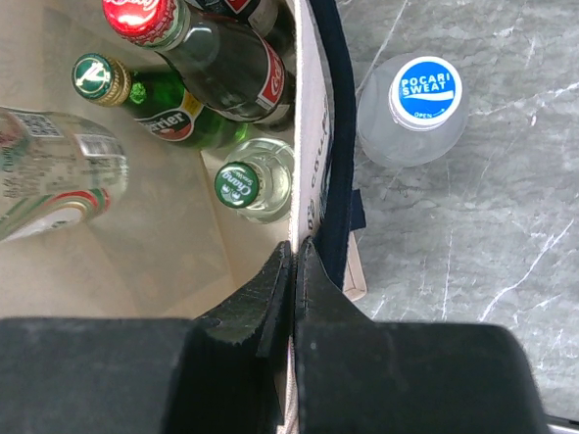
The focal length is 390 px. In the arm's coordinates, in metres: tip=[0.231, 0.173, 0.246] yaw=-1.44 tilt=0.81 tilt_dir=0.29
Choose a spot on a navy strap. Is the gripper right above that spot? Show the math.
Navy strap: pixel (332, 240)
Going straight down, the gripper lands at: (345, 202)
Offset right in the picture ≈ 0.012 m (as if seen from straight overhead; perspective puts the point's pixel left of the landing spot)
Offset up in the picture ≈ 0.001 m
Picture right, in the arm's axes = (cos(yaw), sin(yaw)) = (cos(-1.44), sin(-1.44)) = (0.130, -0.991)
Picture up, in the arm's axes = (-sin(yaw), cos(yaw)) = (0.991, 0.130)
Move = offset right × picture right + offset up × picture up = 0.012 × (0.130, -0.991) + 0.001 × (0.991, 0.130) = (0.003, -0.012) m
New position = tip + move = (0.231, 0.173) + (0.003, -0.012) = (0.234, 0.161) m
Distance to move = √(0.003² + (-0.012)²) = 0.012 m
Lined up (within 0.02 m)? 0.012 < 0.02, so yes
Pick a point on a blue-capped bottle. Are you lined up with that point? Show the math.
Blue-capped bottle: pixel (412, 112)
Going straight down, the gripper lands at: (345, 202)
Offset right in the picture ≈ 0.045 m
Offset up in the picture ≈ 0.058 m
Picture right, in the arm's axes = (cos(yaw), sin(yaw)) = (cos(-1.44), sin(-1.44)) = (0.130, -0.991)
Picture up, in the arm's axes = (-sin(yaw), cos(yaw)) = (0.991, 0.130)
Move = offset right × picture right + offset up × picture up = 0.045 × (0.130, -0.991) + 0.058 × (0.991, 0.130) = (0.063, -0.037) m
New position = tip + move = (0.231, 0.173) + (0.063, -0.037) = (0.294, 0.136) m
Distance to move = √(0.063² + (-0.037)²) = 0.073 m
Lined up (within 0.02 m)? 0.073 ≥ 0.02, so no
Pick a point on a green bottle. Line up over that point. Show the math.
Green bottle: pixel (153, 93)
Going straight down, the gripper lands at: (345, 202)
Offset right in the picture ≈ -0.112 m
Offset up in the picture ≈ 0.081 m
Picture right, in the arm's axes = (cos(yaw), sin(yaw)) = (cos(-1.44), sin(-1.44)) = (0.130, -0.991)
Picture up, in the arm's axes = (-sin(yaw), cos(yaw)) = (0.991, 0.130)
Move = offset right × picture right + offset up × picture up = -0.112 × (0.130, -0.991) + 0.081 × (0.991, 0.130) = (0.066, 0.122) m
New position = tip + move = (0.231, 0.173) + (0.066, 0.122) = (0.297, 0.295) m
Distance to move = √(0.066² + 0.122²) = 0.139 m
Lined up already (within 0.02 m)? 0.139 ≥ 0.02, so no
